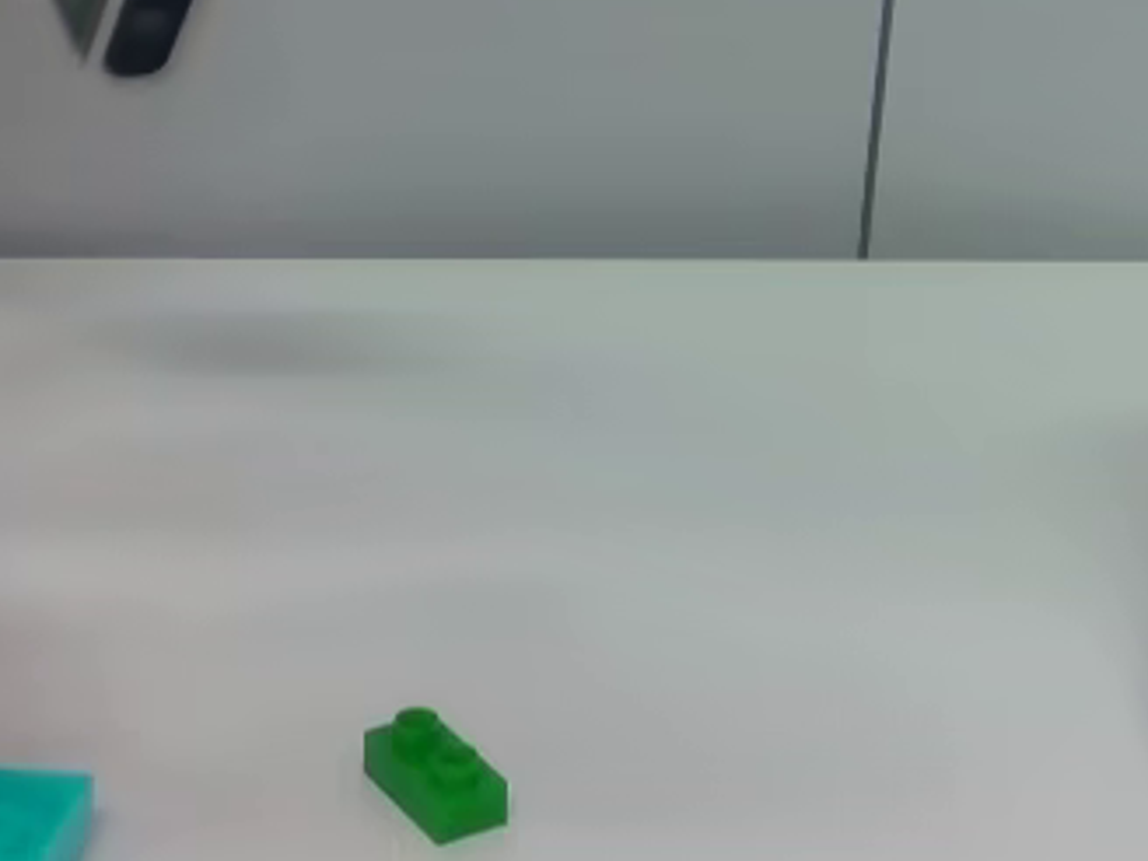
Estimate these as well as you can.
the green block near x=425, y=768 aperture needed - 1.8 cm
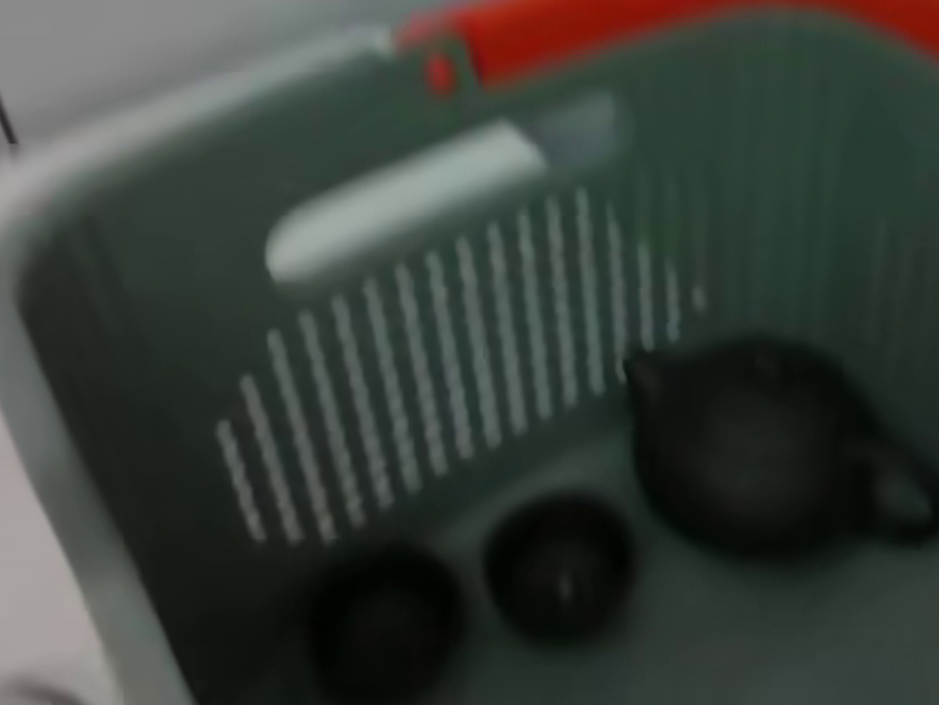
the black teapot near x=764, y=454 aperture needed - 8.4 cm
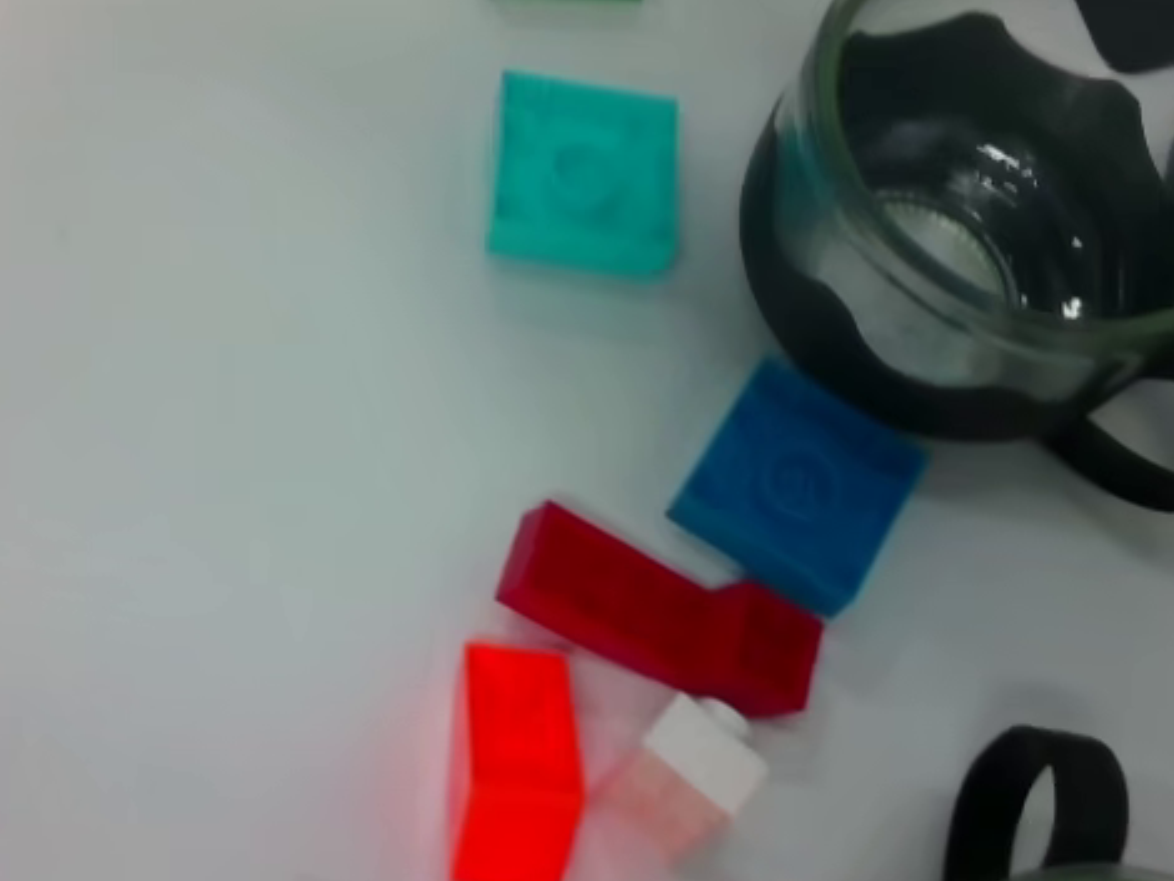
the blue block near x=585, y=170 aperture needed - 3.2 cm
